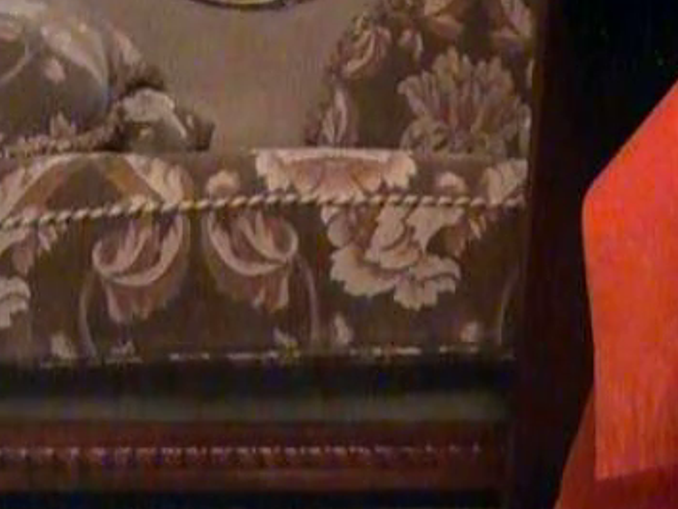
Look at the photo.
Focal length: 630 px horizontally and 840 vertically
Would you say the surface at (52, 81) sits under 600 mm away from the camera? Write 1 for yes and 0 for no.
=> 0
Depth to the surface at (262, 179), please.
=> Its depth is about 903 mm.
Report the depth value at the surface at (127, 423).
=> 991 mm from the camera.
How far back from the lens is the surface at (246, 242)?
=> Depth: 878 mm.
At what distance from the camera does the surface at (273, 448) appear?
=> 997 mm or so.
